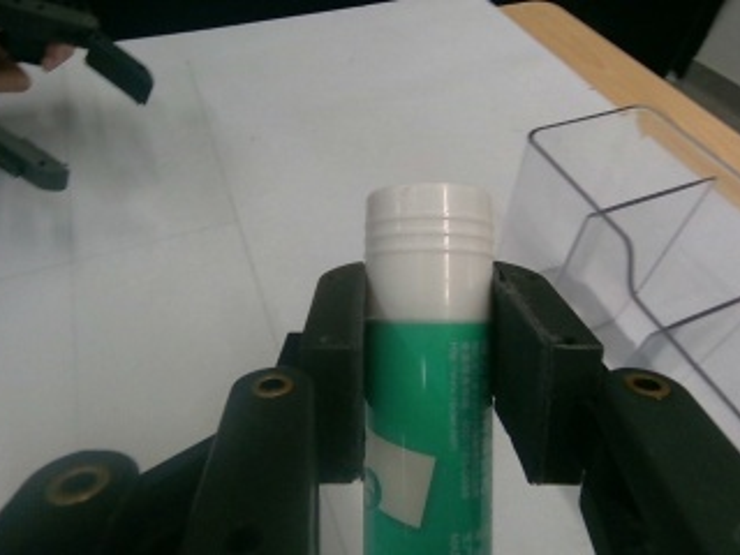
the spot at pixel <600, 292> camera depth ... 175 millimeters
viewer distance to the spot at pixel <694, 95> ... 1529 millimeters
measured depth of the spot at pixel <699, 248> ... 205 millimeters
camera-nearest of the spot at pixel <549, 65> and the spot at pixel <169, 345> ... The spot at pixel <169, 345>
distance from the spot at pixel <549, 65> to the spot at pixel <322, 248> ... 273 millimeters
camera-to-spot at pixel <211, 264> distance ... 279 millimeters
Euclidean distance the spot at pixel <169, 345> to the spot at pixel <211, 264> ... 52 millimeters
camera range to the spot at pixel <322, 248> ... 288 millimeters
